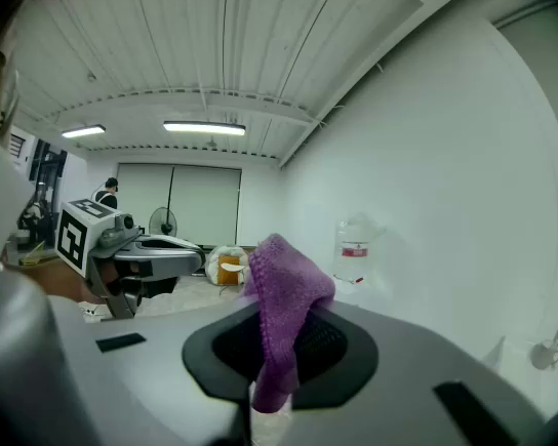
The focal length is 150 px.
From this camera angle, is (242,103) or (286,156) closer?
(242,103)

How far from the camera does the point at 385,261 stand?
101.7 centimetres

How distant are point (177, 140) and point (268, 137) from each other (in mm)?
2136

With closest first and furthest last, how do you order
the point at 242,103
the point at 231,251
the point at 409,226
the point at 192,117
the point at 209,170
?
1. the point at 409,226
2. the point at 242,103
3. the point at 192,117
4. the point at 231,251
5. the point at 209,170

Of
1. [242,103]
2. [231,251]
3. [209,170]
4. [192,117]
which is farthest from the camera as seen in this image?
[209,170]

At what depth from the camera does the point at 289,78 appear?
1.423m

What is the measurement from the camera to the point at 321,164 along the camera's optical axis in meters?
2.127

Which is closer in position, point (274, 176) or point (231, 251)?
point (231, 251)

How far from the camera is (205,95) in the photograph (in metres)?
1.655

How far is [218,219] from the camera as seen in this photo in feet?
12.705

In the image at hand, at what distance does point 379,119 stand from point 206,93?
216.4 centimetres

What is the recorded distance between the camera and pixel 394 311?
86.0cm

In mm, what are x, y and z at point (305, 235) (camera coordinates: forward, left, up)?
(2514, -429, -204)

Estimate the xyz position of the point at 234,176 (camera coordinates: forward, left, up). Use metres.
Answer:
(3.958, 1.193, 1.219)

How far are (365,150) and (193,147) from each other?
385.5 centimetres

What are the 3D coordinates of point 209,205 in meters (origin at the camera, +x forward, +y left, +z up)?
(3.819, 1.784, 0.440)

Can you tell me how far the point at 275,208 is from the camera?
13.013 feet

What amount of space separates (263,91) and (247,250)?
3.086 metres

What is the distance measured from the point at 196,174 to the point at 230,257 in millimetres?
2380

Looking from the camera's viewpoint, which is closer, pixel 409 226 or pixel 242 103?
pixel 409 226

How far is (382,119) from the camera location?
1039 millimetres

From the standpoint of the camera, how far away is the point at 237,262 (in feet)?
10.244

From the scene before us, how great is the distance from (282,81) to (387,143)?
1445mm
